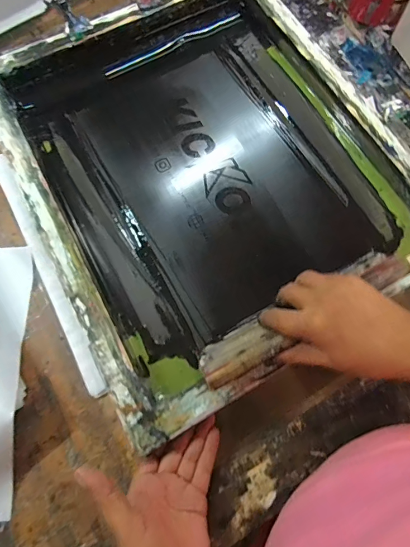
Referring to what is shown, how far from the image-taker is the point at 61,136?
0.547 meters

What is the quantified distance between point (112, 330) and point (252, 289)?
6.79 inches

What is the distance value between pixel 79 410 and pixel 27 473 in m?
0.077

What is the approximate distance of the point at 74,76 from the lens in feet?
1.785

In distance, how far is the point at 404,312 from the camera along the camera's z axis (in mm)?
340

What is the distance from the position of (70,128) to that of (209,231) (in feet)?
0.853

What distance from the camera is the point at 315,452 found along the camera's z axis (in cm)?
43.4

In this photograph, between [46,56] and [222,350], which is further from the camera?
[46,56]

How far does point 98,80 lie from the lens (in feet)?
1.793

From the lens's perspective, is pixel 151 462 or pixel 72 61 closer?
pixel 151 462

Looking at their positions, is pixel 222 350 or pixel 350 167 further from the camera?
pixel 350 167

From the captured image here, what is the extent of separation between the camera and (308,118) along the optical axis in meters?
0.522

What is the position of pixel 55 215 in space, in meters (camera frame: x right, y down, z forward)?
(-0.181, -0.072, 0.471)

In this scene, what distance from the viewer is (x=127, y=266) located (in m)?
0.489

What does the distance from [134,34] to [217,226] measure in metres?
0.330

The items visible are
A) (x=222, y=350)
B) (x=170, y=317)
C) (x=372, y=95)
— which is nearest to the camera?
(x=222, y=350)

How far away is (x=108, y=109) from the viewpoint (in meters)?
0.548

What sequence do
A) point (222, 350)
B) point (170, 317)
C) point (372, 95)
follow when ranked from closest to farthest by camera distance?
1. point (222, 350)
2. point (170, 317)
3. point (372, 95)

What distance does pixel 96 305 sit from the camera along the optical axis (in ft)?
1.442

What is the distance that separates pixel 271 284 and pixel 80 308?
0.745ft

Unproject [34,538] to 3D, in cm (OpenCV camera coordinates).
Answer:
(-17.7, 27.6, 43.9)

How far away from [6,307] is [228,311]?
10.65 inches

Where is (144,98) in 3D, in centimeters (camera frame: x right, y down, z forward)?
(-9.0, -26.2, 54.9)
